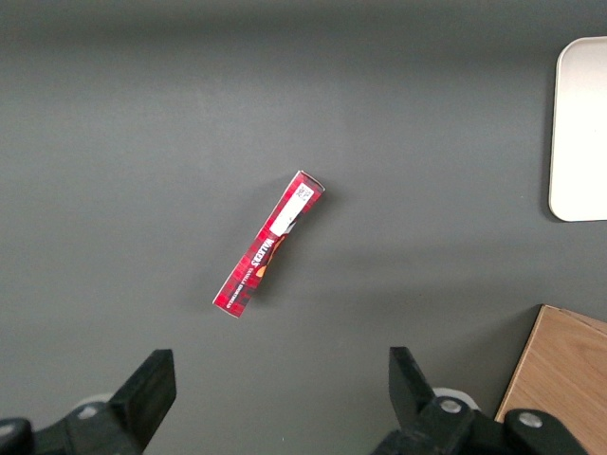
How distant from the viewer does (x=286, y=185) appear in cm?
54.9

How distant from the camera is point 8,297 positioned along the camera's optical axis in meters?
0.565

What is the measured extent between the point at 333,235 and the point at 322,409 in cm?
29.4

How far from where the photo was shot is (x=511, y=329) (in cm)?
58.9

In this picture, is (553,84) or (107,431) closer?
(107,431)

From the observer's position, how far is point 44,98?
0.527m

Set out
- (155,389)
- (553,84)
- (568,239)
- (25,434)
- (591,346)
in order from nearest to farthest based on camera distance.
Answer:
(25,434)
(155,389)
(591,346)
(553,84)
(568,239)

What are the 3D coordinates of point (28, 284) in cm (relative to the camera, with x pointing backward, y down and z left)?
(-57.0, 8.2, 43.3)

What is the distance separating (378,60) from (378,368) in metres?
0.481

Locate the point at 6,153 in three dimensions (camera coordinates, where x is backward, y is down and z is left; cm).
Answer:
(-51.7, -11.2, 42.4)

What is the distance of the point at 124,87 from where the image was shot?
52.7cm

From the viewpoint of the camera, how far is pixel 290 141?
1.775ft

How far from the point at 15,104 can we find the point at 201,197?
295 millimetres

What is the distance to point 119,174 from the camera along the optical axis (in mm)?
547

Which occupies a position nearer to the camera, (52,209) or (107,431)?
(107,431)

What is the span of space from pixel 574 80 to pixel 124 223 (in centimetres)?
69.8

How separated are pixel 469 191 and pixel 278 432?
0.499m

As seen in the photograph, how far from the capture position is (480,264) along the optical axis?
22.58 inches

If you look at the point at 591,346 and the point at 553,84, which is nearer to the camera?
the point at 591,346

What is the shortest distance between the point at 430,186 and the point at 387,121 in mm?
116

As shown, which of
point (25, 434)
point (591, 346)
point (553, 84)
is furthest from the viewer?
point (553, 84)

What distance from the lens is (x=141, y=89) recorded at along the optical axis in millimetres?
527

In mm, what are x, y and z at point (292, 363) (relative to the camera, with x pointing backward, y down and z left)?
(-595, 212, 22)
